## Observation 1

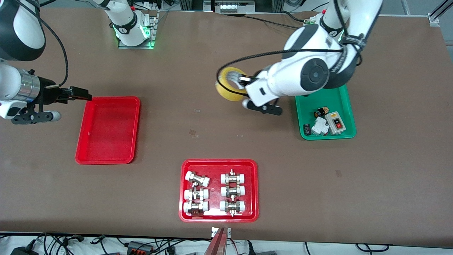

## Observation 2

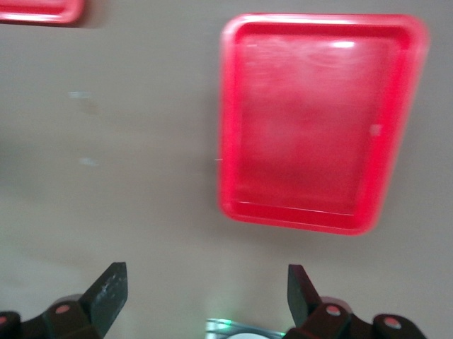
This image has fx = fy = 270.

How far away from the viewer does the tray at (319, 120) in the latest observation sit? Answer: It's roughly 0.437 m from the lens.
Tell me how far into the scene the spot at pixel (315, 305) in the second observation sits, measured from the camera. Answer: 0.112 m or so.
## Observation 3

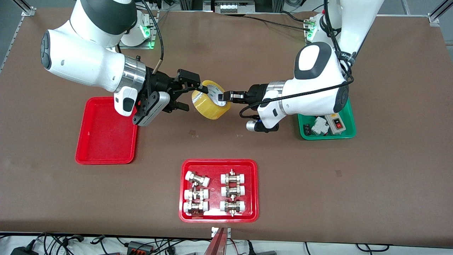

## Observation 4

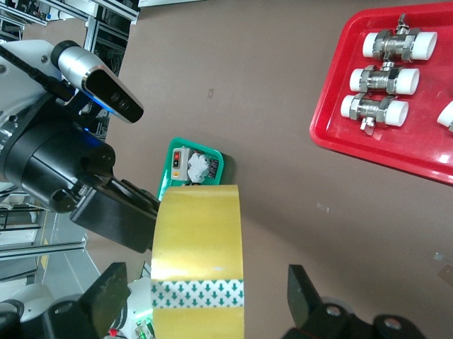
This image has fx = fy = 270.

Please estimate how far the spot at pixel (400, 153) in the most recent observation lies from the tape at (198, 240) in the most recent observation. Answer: It comes to 0.441 m.
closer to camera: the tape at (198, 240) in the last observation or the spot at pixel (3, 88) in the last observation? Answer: The tape at (198, 240) in the last observation is in front.
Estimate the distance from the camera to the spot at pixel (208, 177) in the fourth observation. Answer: I'd say 0.790 m.
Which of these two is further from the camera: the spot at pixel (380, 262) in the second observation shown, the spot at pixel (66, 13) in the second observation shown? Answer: The spot at pixel (380, 262) in the second observation shown is further away.
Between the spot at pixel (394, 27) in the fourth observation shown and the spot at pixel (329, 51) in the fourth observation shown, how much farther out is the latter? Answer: The spot at pixel (329, 51) in the fourth observation shown is 0.098 m farther back.
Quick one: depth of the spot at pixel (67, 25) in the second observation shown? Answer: The depth is 0.458 m.
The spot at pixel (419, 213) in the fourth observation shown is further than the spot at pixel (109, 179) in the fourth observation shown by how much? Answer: Approximately 0.166 m.
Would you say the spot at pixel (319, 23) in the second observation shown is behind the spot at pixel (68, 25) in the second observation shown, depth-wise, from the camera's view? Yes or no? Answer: No
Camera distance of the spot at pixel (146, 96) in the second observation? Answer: Roughly 0.480 m from the viewpoint.
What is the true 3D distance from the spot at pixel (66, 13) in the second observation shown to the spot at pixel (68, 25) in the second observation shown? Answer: Roughly 0.036 m.
